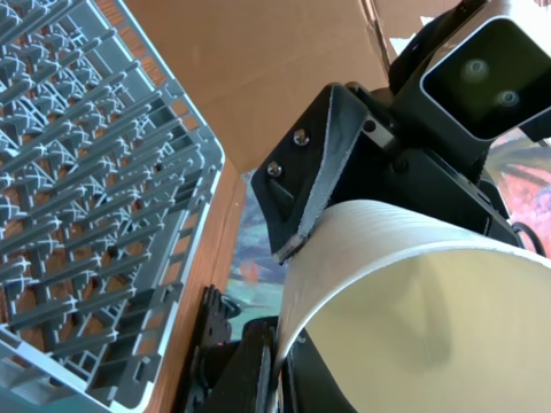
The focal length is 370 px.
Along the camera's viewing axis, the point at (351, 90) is 17.3 cm out.
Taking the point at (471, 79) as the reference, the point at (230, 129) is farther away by 78.5 cm.
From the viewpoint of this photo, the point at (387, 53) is 81.7 cm away.
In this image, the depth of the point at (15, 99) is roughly 39.5 cm.
